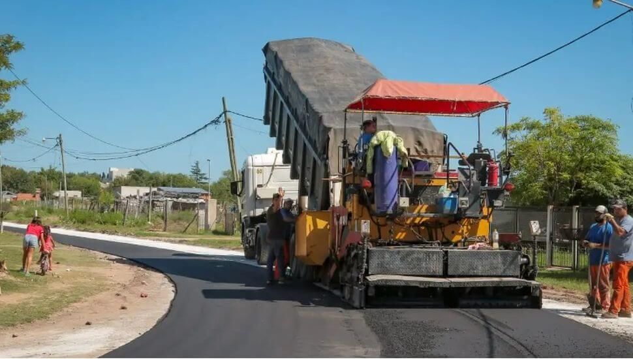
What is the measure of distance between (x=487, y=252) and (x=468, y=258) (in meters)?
0.28

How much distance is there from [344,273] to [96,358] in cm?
500

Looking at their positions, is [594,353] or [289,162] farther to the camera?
[289,162]

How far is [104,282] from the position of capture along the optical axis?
607 inches

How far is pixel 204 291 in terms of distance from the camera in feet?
42.7

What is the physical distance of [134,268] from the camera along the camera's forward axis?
18906 mm

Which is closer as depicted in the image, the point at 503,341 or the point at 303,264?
the point at 503,341

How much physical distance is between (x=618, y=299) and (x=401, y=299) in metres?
2.94

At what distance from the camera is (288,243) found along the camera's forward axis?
1551 centimetres

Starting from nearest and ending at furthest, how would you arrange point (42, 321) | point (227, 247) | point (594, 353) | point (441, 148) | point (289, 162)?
point (594, 353) → point (42, 321) → point (441, 148) → point (289, 162) → point (227, 247)

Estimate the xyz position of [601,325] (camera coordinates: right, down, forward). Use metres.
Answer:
(3.61, 1.85, 9.49)

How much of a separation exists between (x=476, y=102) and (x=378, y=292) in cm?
364

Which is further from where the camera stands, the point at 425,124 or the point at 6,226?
the point at 6,226

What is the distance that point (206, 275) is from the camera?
16.3m

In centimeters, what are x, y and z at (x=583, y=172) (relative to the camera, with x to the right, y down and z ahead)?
(1159, -30, 3253)

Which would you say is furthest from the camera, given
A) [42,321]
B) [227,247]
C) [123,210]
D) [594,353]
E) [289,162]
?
[123,210]

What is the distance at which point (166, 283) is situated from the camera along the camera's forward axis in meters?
15.1

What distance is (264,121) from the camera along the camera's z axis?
1858cm

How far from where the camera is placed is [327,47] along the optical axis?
16719 millimetres

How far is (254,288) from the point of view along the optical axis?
13.6 meters

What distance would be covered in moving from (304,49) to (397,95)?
5.47 metres

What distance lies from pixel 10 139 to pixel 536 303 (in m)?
11.3

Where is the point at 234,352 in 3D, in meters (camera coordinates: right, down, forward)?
(-0.83, 1.74, 7.56)
